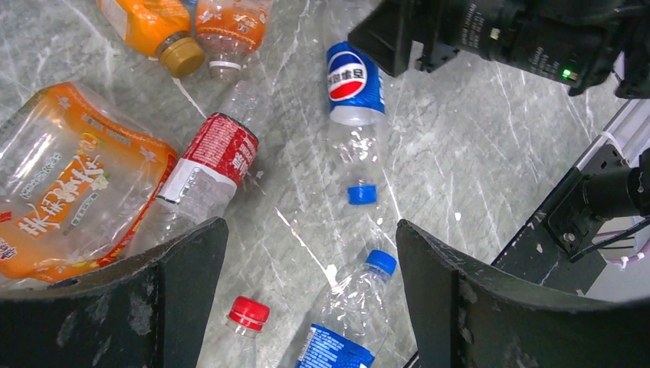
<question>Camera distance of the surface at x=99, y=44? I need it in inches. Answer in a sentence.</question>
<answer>The depth of the surface at x=99, y=44 is 12.6 inches.</answer>
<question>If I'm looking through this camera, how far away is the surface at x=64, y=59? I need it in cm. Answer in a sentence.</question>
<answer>Along the camera's viewing axis, the surface at x=64, y=59 is 30.9 centimeters out.</answer>
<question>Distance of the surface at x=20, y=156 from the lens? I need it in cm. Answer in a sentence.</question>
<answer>From where the picture was taken, the surface at x=20, y=156 is about 24.3 centimeters away.</answer>
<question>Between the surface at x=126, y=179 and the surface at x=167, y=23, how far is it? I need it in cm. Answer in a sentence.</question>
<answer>The actual distance between the surface at x=167, y=23 and the surface at x=126, y=179 is close to 14.9 centimeters.</answer>
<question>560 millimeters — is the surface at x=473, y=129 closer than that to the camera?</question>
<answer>Yep</answer>
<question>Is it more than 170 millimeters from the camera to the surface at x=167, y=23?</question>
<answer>Yep</answer>
